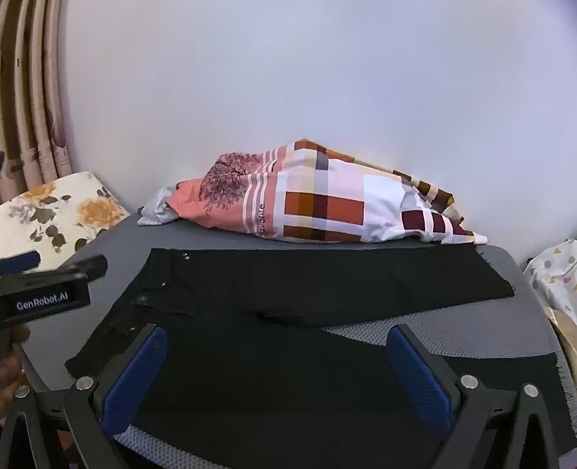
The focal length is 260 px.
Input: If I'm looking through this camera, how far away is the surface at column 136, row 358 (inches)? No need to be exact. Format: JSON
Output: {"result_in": 3}
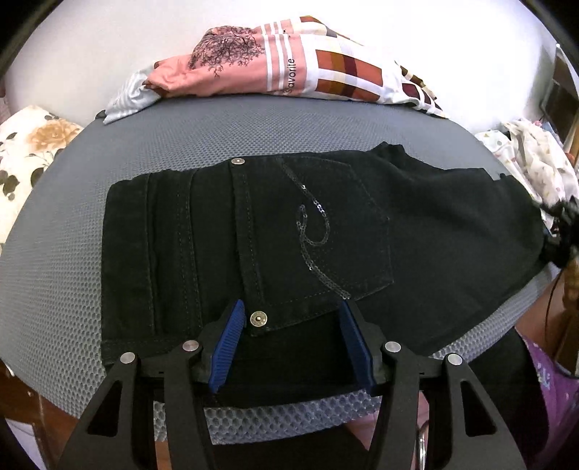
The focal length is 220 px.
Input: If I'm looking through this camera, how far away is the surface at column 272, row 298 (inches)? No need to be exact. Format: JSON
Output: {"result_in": 5}
